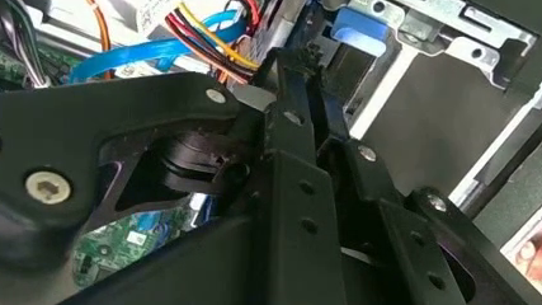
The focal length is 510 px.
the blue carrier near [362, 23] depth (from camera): 15.0 centimetres.
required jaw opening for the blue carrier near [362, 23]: 1.0 centimetres.
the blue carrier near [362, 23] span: 1.7 centimetres.
